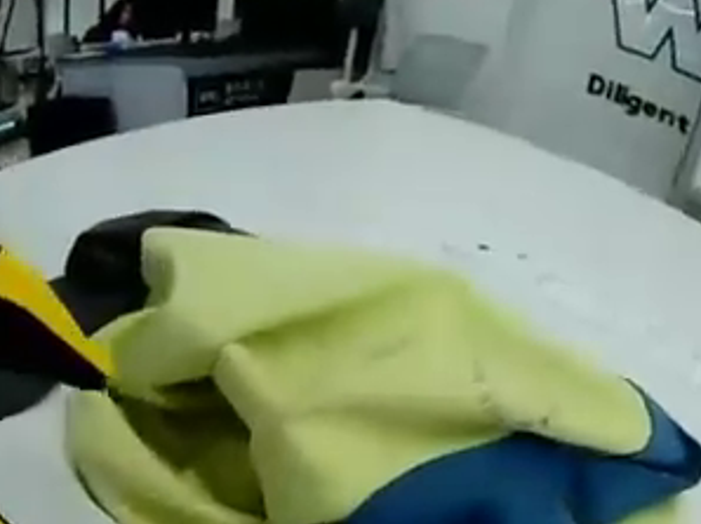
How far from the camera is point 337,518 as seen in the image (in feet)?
0.362

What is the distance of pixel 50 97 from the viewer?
2.344 meters

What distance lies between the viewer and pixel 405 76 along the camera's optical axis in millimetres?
2222

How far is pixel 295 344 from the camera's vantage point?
0.489 feet

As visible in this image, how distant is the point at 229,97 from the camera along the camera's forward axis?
2102mm

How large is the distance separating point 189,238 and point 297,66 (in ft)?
7.474

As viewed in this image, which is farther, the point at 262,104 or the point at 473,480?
the point at 262,104

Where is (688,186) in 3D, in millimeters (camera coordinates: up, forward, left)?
(369, 1530, -1222)

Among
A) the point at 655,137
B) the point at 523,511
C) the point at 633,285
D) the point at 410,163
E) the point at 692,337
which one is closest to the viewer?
the point at 523,511

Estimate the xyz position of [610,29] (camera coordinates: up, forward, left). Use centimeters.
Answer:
(123.9, 202.6, -123.2)

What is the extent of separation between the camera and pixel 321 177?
471 mm

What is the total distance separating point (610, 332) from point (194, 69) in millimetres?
2023

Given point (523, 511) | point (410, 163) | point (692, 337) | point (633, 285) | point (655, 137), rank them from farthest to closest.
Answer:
point (655, 137) → point (410, 163) → point (633, 285) → point (692, 337) → point (523, 511)

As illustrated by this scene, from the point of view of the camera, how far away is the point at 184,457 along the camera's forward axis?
154 mm

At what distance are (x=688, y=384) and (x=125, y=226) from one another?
35.7 centimetres

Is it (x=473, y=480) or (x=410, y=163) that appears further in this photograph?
(x=410, y=163)

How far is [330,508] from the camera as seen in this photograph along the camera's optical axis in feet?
0.362

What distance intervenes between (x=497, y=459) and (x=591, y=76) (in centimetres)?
255.1

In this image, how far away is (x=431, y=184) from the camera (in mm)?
503

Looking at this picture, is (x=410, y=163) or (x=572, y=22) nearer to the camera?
(x=410, y=163)

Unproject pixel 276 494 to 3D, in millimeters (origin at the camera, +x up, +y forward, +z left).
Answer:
(-60, 117, 19)

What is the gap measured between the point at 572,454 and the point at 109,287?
0.232 metres

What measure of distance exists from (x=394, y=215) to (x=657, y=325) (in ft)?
0.739
